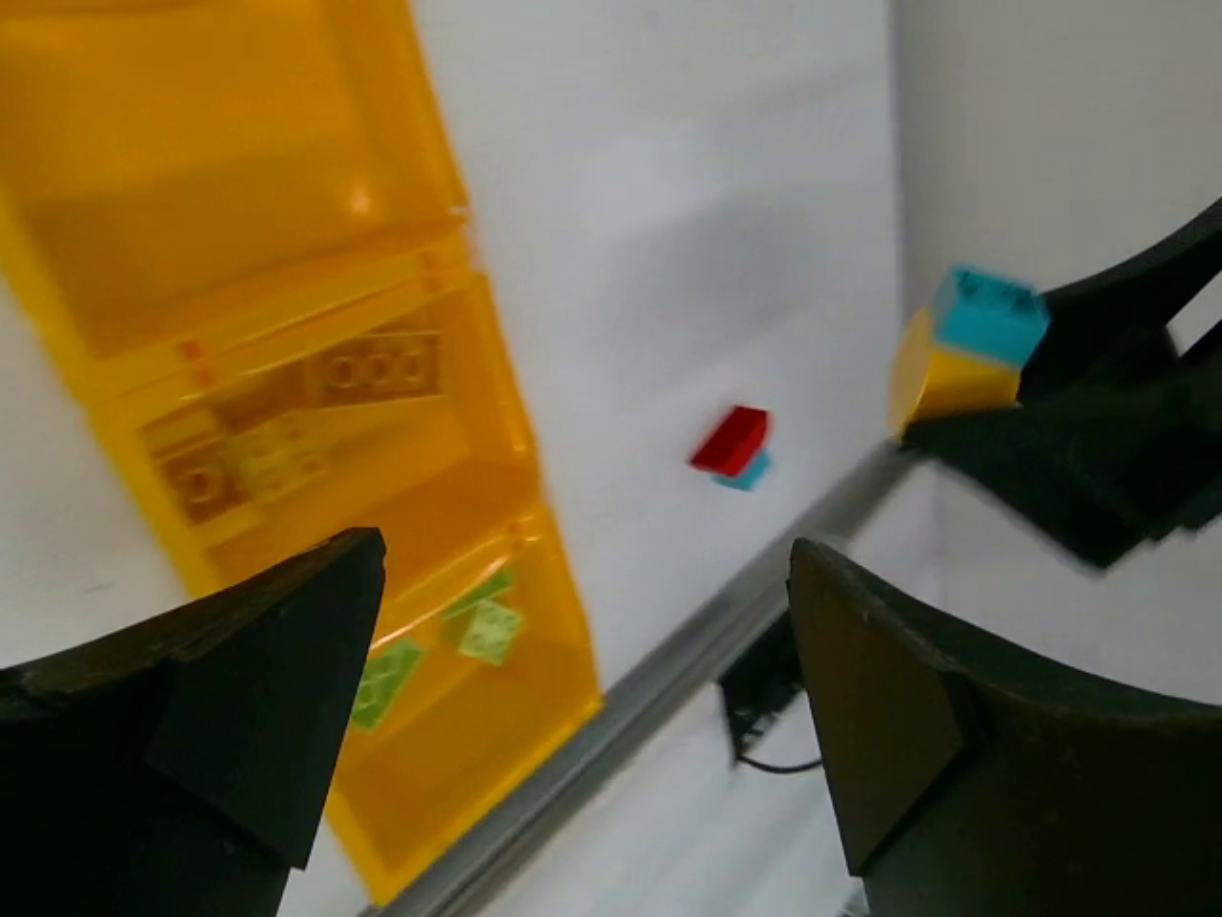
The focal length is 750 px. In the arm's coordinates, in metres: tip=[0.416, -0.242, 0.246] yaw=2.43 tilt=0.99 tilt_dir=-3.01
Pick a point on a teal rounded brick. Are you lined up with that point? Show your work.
Teal rounded brick: at (990, 316)
Spot straight below the gripper: (223, 428)
Error right in the image ≈ 0.180 m
Error up in the image ≈ 0.046 m
Image right, in the arm's axes = (cos(yaw), sin(yaw)) = (cos(2.43), sin(2.43)) = (-0.757, 0.653)
Image up, in the arm's axes = (-sin(yaw), cos(yaw)) = (-0.653, -0.757)
Move = error right × image right + error up × image up = 0.180 × (-0.757, 0.653) + 0.046 × (-0.653, -0.757) = (-0.166, 0.083) m
Target = tip + move = (0.416, -0.242) + (-0.166, 0.083) = (0.250, -0.159) m
Length of the move = √((-0.166)² + 0.083²) = 0.186 m
Lined up (within 0.02 m)? 0.186 ≥ 0.02, so no
